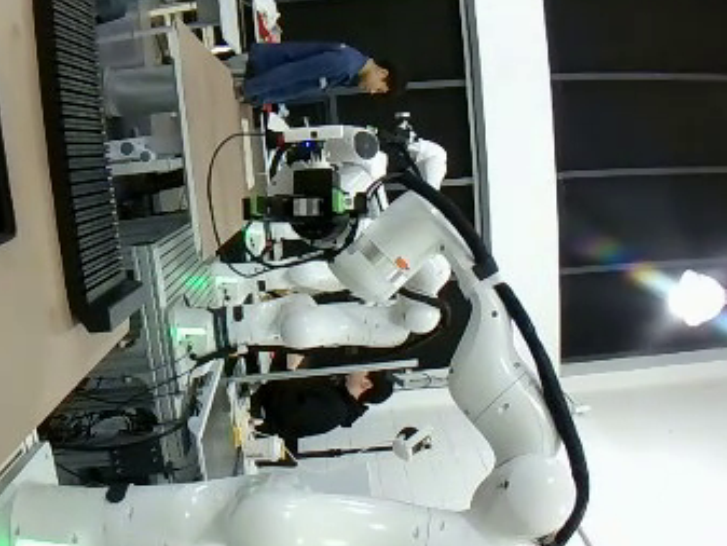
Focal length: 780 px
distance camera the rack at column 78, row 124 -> ~891 millimetres.
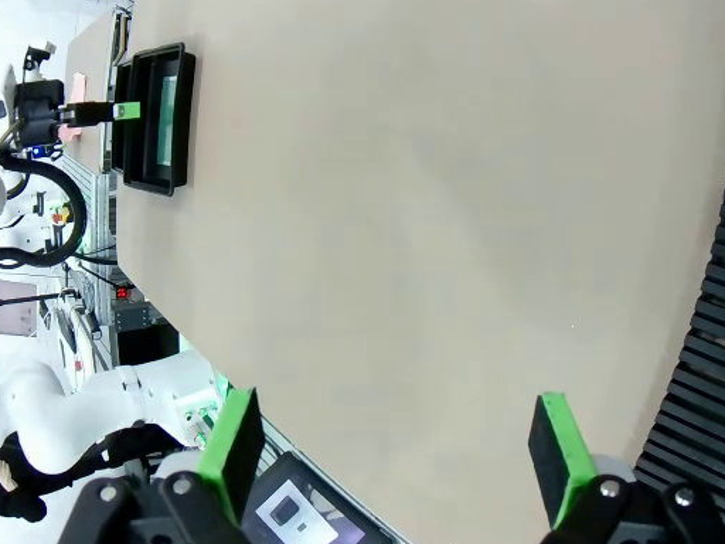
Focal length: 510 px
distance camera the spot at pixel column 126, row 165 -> ~703 millimetres.
